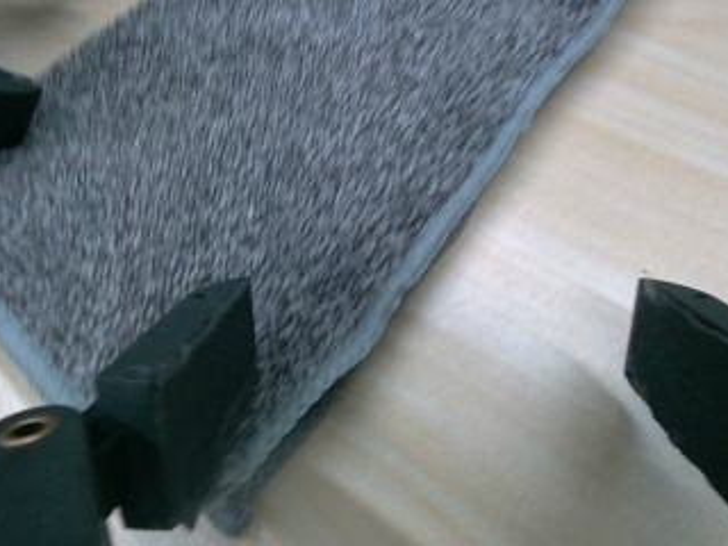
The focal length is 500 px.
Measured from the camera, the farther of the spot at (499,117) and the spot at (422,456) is the spot at (499,117).
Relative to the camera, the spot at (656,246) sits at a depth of 12.3 cm.
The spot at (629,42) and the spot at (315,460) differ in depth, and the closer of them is the spot at (315,460).
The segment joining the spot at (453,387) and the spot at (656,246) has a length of 6.6 cm.
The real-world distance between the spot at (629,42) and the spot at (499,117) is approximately 6.6 cm.
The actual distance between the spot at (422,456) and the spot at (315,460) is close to 2.3 cm.
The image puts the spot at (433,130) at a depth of 14.5 cm.
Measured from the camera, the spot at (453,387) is 11.0 cm away.
